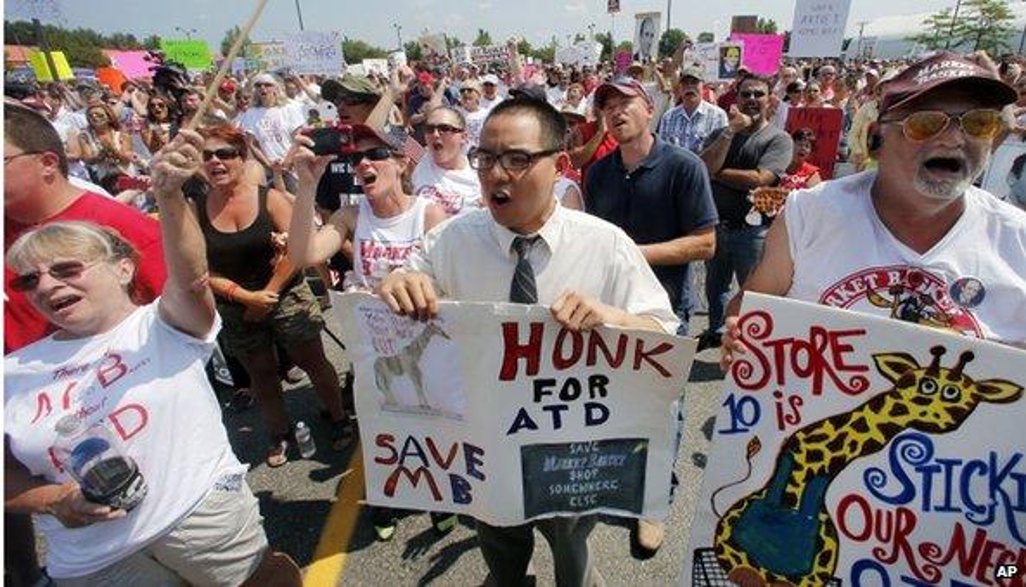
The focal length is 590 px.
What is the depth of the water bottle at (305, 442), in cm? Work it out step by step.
Edges: (299, 421), (310, 458)
True span ≈ 24.8 cm
Apparent span = √((310 − 299)² + (458 − 421)²) = 39 px
Distance from the camera = focal length × true span ÷ apparent span = 590 × 24.8 ÷ 39 = 375.2 cm
